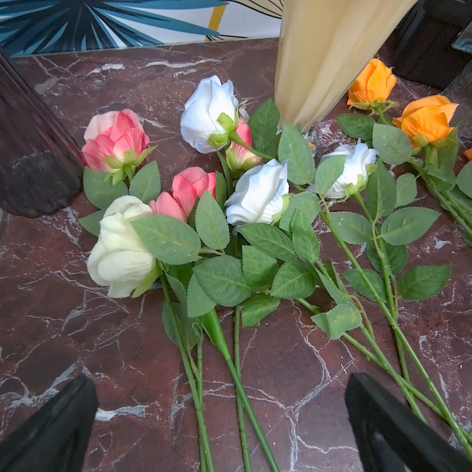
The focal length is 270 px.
sideways offset of the flowers @ (258, 196) from fingertips ... Right: 4cm
the flowers @ (258, 196) depth (from camera) ... 25cm
